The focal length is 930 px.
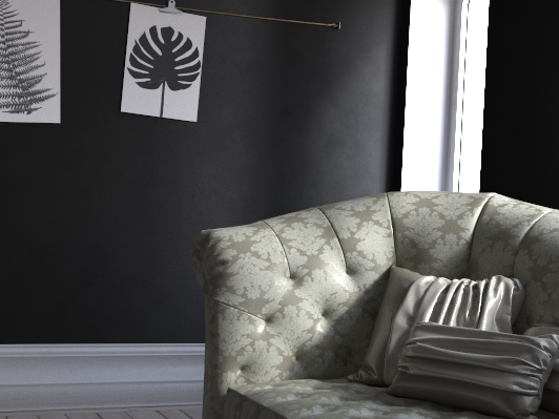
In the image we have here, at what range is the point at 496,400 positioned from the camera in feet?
8.27

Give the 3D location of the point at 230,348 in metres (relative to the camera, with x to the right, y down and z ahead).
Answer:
(-0.16, 0.47, 3.17)

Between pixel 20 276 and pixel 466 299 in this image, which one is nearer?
pixel 466 299

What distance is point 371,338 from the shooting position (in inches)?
125

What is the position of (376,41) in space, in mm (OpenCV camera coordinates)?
(575, -992, 5499)

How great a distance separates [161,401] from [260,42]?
202 cm

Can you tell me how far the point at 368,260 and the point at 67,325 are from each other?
2.07 m

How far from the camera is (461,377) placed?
2.60 meters

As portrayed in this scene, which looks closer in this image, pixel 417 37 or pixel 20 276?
pixel 20 276

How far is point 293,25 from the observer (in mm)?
5309

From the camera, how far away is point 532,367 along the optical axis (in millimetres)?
2537

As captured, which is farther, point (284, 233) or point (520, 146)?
point (520, 146)

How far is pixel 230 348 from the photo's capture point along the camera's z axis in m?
3.17

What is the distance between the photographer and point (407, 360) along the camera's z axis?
2.81m

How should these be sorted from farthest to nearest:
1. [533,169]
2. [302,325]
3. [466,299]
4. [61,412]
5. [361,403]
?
1. [61,412]
2. [533,169]
3. [302,325]
4. [466,299]
5. [361,403]

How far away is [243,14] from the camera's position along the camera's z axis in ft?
17.1

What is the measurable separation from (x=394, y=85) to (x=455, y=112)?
398 millimetres

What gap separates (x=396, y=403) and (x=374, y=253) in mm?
751

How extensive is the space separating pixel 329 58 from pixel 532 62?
1.40 meters

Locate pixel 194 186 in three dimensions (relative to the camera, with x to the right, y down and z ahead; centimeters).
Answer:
(-45, -12, 509)

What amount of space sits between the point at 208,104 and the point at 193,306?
1092 mm

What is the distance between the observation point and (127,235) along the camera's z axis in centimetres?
496

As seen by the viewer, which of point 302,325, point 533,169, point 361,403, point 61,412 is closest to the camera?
point 361,403
